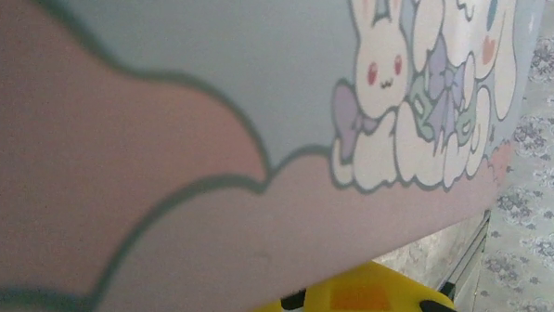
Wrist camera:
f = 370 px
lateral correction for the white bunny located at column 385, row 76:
right
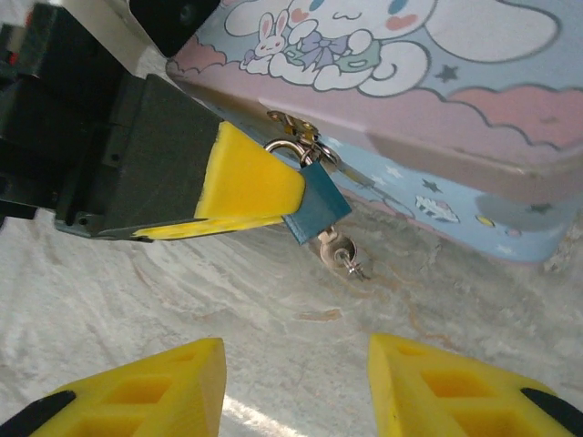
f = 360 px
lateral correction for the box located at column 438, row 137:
right
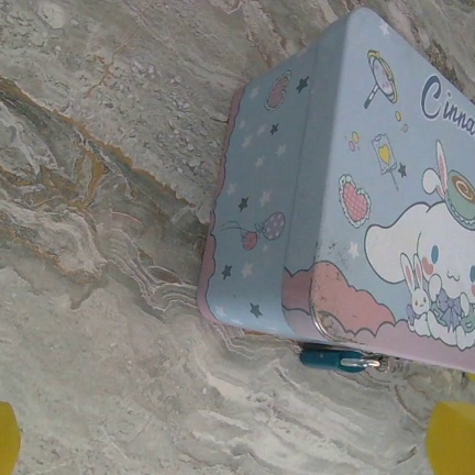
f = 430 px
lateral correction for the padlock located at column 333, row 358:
right
